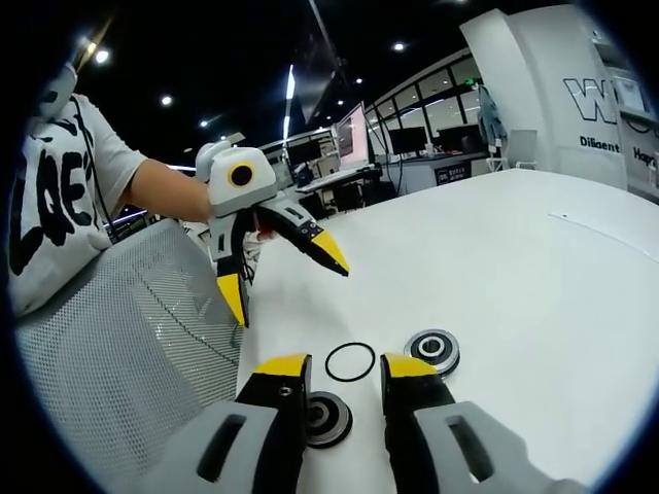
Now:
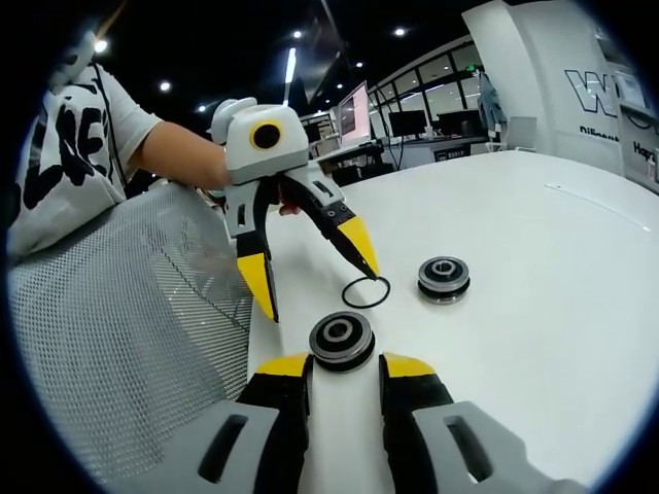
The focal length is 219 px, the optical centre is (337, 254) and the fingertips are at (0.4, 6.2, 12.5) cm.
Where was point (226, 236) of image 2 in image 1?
[209, 264]
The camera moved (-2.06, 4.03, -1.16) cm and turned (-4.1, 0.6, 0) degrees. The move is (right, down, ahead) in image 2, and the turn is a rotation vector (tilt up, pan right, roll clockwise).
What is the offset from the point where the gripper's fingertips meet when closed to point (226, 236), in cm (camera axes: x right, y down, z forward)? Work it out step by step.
Same point in image 1: (209, 264)
Lens distortion: too large to triangulate
Estimated depth ≈ 30.3 cm
Right of the camera ≈ -17.0 cm
Down from the camera ≈ -2.8 cm
From the fingertips = (right, down, depth) − fingertips = (-17.0, -2.8, 30.3) − (0.4, 6.2, 12.5) = (-17.4, -9.0, 17.8) cm
Would the fingertips close on that exact spot? no
